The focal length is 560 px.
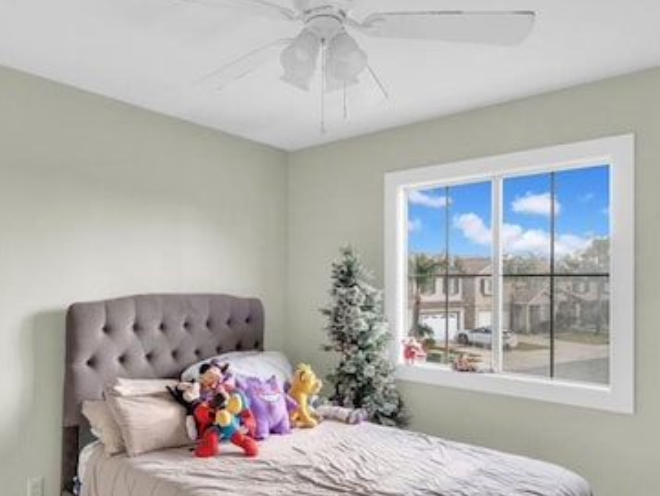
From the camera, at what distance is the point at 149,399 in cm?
267

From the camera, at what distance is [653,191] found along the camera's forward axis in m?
3.05

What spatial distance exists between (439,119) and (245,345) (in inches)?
77.4

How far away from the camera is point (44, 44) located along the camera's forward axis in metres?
2.46

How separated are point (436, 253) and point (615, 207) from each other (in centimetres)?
110

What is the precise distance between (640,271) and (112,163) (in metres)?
2.90

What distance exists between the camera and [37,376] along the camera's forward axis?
270 cm

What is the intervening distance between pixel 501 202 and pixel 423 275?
0.70 meters

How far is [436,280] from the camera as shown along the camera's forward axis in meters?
3.90

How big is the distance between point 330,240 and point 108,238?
1.71 m

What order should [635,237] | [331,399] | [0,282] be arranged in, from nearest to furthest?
[0,282] → [635,237] → [331,399]

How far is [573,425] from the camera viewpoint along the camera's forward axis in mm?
3190

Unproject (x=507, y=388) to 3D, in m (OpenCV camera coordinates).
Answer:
(1.02, 0.83, 3.41)

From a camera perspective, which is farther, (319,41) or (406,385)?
(406,385)

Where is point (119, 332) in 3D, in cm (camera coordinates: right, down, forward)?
(-119, 48, 300)

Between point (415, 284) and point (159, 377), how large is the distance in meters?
1.85

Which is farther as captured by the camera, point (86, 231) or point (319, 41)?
point (86, 231)

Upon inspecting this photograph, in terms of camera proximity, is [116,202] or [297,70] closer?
[297,70]

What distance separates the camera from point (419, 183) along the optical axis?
3.85 meters

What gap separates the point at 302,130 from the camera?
397 centimetres

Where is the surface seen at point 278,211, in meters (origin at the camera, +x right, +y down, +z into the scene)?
(-0.42, -0.28, 4.43)

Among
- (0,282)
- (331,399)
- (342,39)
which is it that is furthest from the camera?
(331,399)

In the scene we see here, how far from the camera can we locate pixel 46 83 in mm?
2857
